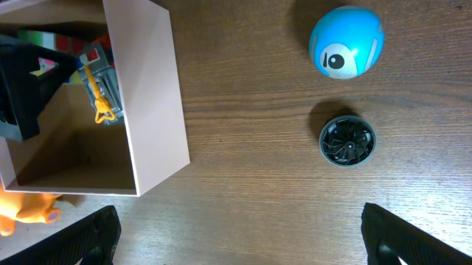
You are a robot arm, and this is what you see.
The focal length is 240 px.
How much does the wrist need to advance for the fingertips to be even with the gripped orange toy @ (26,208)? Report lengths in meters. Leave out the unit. 0.189
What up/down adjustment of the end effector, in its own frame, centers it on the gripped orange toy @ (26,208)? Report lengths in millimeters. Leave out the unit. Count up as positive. -170
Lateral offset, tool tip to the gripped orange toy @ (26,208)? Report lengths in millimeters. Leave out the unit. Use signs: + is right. -298
